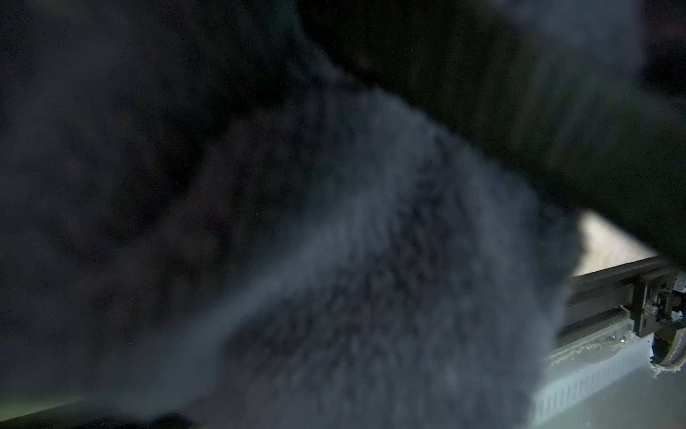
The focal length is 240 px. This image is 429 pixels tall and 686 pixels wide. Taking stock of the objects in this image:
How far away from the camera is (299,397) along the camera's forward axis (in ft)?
0.265

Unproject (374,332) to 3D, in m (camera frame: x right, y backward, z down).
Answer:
(0.010, -0.081, 0.040)

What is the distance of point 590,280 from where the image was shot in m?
0.237

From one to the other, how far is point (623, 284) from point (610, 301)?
28 millimetres

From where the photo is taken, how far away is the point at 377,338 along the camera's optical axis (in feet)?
0.266

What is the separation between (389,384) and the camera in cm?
7.1

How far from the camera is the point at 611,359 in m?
0.263

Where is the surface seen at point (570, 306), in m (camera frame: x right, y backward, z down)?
(0.216, -0.228, 0.090)

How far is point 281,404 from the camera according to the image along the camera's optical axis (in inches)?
3.22

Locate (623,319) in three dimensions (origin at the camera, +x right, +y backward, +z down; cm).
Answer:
(30.9, -26.4, 11.7)

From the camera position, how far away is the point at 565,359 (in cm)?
23.3

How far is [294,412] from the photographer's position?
81 mm

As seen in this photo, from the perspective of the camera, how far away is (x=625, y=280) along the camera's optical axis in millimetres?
260
